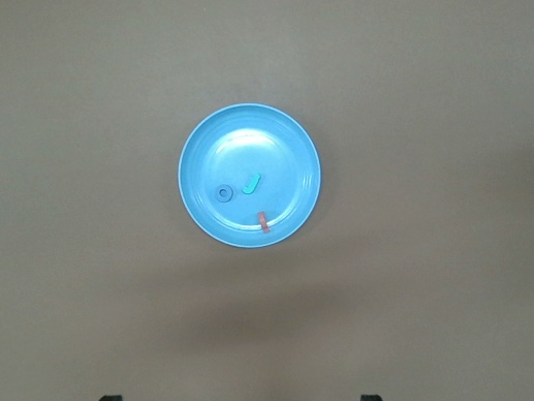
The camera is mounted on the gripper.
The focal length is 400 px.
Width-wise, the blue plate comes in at 198 mm.
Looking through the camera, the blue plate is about 573 mm away.
